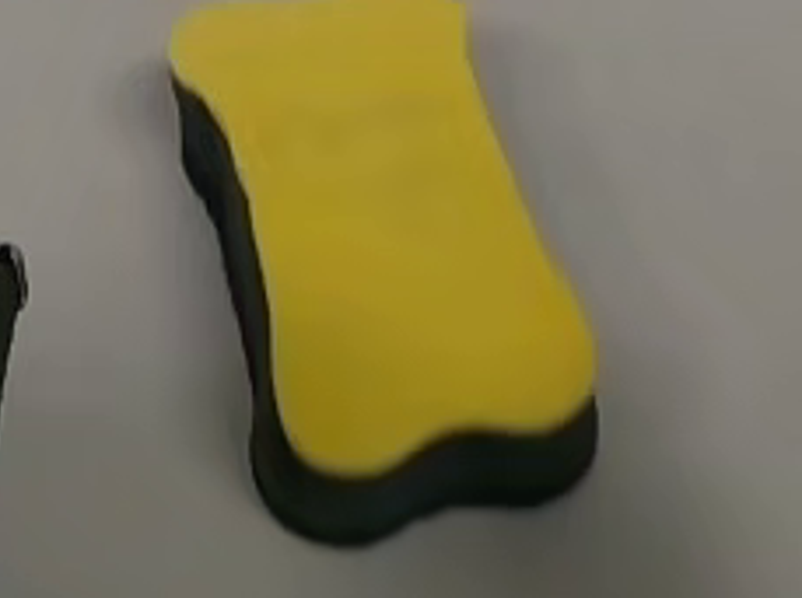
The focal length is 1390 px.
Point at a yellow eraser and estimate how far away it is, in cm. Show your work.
Position in the image: (422, 354)
Endpoints: (230, 285), (531, 219)
Size in pixels = √((531 - 230)² + (285 - 219)²) = 308 px
Physical size ≈ 3.7 cm
Distance = focal length · physical size / size in pixels = 1390 · 3.7 / 308 = 16.7 cm
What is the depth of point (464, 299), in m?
0.160
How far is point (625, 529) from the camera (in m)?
0.156
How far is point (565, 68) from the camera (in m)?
0.201
